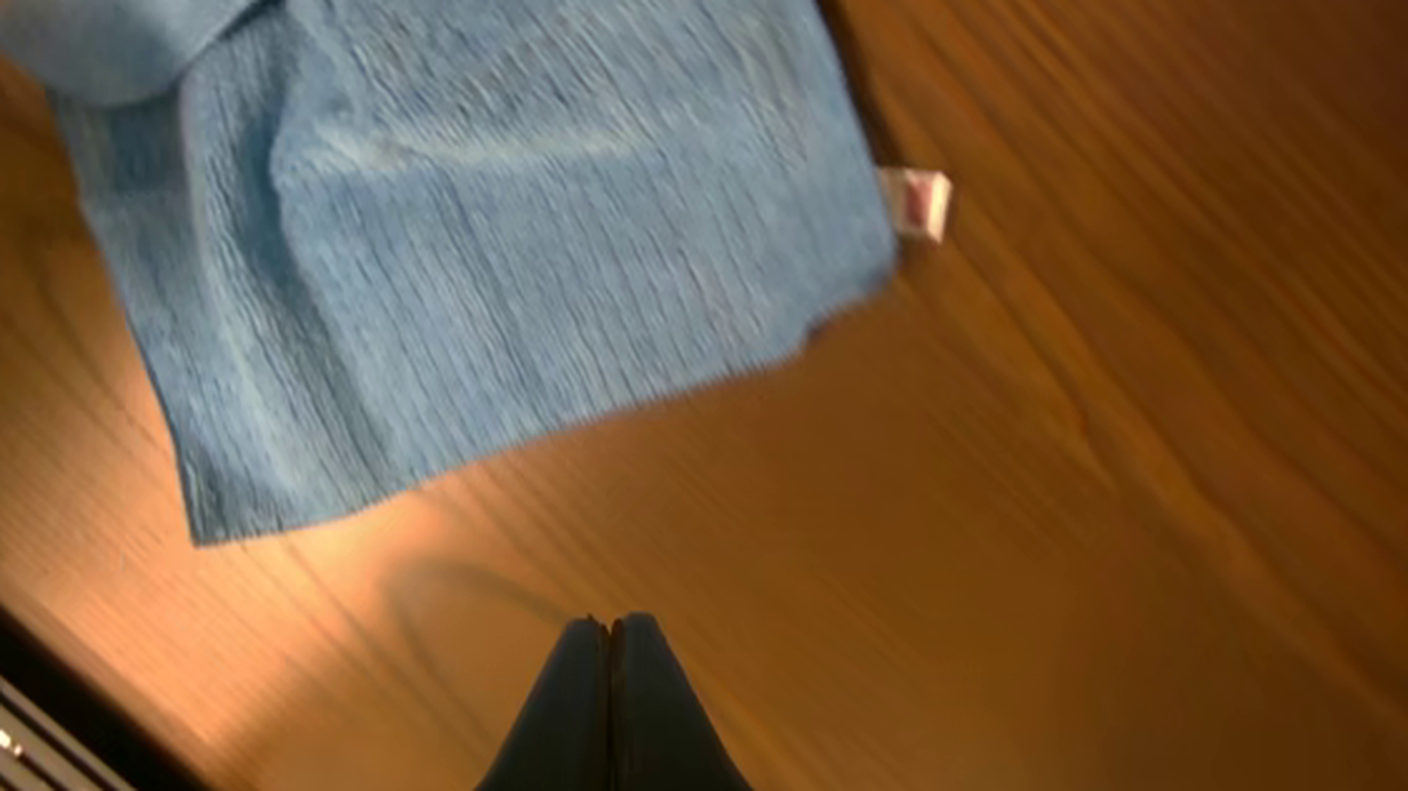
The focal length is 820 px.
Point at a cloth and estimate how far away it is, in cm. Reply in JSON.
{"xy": [482, 193], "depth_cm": 29.8}
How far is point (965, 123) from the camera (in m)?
0.269
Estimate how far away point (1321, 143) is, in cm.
25.6
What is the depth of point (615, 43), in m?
0.275
